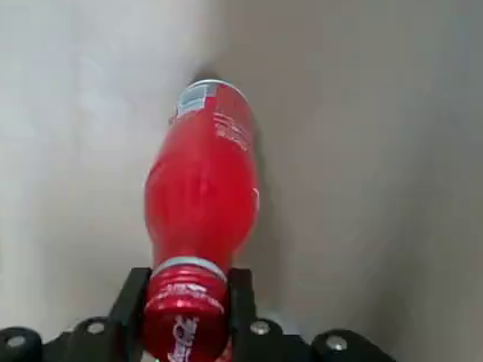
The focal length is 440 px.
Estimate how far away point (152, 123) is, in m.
0.32
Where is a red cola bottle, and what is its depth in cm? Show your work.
Pixel: (202, 194)
Edges: (147, 223), (253, 225)
Size in the image = √((253 − 147)² + (225 − 223)²) = 106 px
Actual size ≈ 4.6 cm
Depth = focal length × actual size / size in the image = 440 × 4.6 / 106 = 19.1 cm
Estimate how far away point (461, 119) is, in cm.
30.8
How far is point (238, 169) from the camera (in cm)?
19.6
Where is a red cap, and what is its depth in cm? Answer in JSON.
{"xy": [184, 320], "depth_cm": 13.1}
